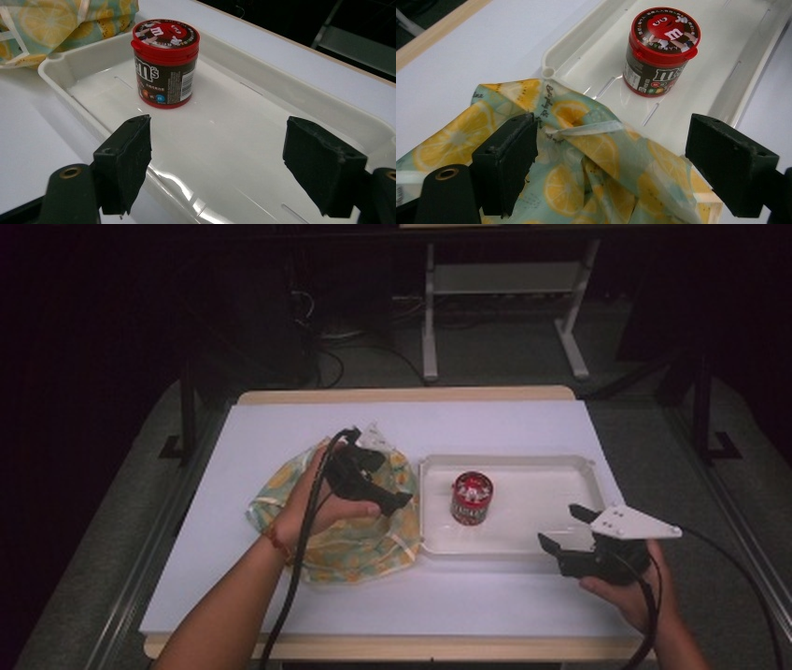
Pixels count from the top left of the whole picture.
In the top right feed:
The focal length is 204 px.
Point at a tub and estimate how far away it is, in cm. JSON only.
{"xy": [659, 51], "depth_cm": 18.0}
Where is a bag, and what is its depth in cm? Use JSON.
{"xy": [583, 172], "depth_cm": 18.2}
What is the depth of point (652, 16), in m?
0.198
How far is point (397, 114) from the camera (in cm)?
25.6
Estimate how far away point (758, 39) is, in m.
0.276
